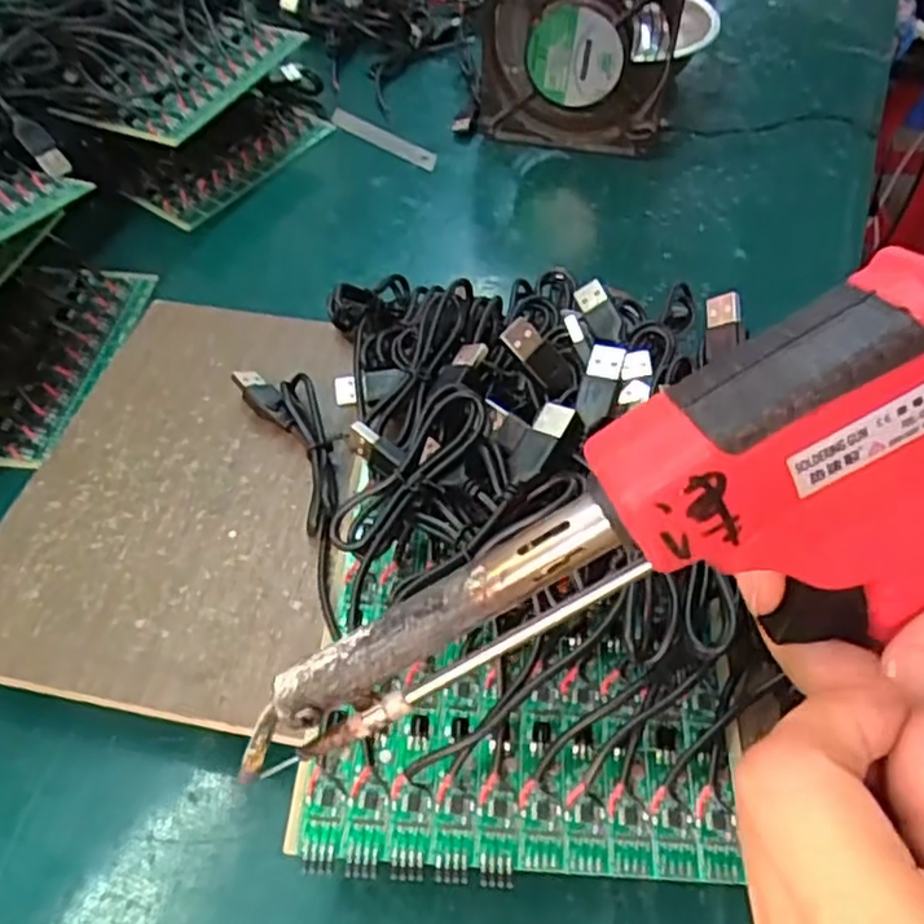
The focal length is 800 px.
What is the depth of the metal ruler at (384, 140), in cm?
55.1
